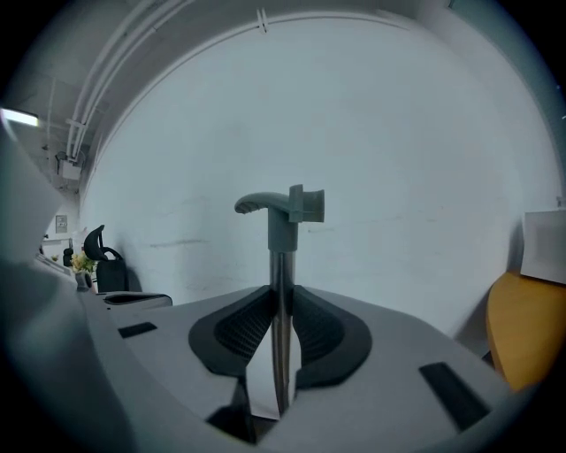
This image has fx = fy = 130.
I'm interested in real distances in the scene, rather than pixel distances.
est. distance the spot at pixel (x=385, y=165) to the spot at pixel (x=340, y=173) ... 9.8 centimetres
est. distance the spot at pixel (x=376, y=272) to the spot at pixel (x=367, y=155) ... 23.2 centimetres
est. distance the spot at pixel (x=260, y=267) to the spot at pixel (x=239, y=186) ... 18.2 centimetres
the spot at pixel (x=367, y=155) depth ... 22.3 centimetres
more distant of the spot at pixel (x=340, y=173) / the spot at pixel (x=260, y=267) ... the spot at pixel (x=260, y=267)
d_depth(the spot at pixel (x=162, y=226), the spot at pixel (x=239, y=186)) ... 5.9 centimetres
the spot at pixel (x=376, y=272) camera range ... 22.3 centimetres
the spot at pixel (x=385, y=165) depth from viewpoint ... 21.6 centimetres
